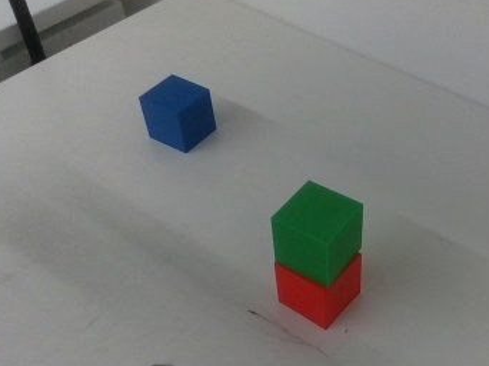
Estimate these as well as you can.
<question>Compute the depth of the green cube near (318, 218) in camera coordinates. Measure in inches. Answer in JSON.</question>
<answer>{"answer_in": 18.5}</answer>
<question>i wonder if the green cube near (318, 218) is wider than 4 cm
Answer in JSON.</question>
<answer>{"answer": true}</answer>
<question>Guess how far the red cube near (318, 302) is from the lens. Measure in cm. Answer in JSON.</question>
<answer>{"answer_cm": 51.1}</answer>
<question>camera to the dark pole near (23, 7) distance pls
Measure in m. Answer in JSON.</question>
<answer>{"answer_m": 0.824}</answer>
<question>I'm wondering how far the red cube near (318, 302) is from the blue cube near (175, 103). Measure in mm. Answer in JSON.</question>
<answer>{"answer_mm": 271}</answer>
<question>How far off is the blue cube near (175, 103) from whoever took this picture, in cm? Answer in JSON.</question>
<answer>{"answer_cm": 64.4}</answer>
